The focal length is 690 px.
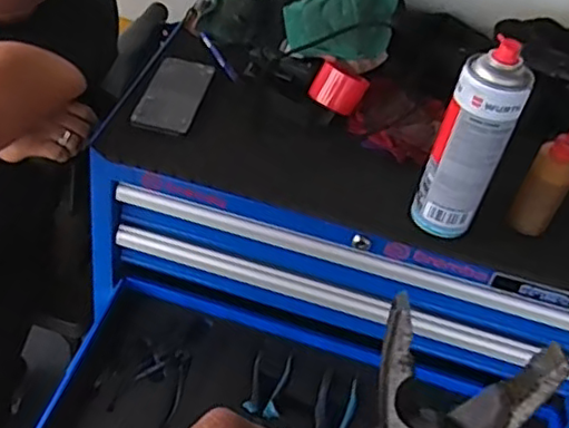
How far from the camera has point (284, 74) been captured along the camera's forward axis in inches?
36.54

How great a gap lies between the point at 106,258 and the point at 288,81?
34.2 cm

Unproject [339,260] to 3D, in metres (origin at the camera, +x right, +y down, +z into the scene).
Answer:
(0.062, 0.053, 0.808)

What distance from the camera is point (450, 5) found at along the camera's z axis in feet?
3.807

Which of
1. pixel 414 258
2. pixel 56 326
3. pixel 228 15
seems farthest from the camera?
pixel 56 326

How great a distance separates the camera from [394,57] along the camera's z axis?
101.0 centimetres

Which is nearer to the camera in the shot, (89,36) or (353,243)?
(353,243)

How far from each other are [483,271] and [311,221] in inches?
7.70

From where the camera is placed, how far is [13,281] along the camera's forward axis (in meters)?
1.153

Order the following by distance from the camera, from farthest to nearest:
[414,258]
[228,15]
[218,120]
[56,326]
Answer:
[56,326] → [228,15] → [218,120] → [414,258]

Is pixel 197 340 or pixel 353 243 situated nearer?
pixel 353 243

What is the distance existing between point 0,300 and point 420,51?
2.639ft

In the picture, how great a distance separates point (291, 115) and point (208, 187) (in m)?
0.164

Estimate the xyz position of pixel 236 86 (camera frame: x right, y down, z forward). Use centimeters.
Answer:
(-6.6, -17.5, 93.1)

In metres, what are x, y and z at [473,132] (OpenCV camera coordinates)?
(0.184, -0.081, 0.691)

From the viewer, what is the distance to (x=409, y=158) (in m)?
0.861

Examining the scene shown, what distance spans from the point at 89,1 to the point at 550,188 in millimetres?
641

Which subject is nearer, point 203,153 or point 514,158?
point 203,153

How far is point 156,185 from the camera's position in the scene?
2.684ft

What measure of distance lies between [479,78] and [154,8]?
0.682 metres

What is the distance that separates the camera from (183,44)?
1.003m

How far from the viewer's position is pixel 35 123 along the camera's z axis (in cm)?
81.4

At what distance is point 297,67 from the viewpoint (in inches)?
36.83
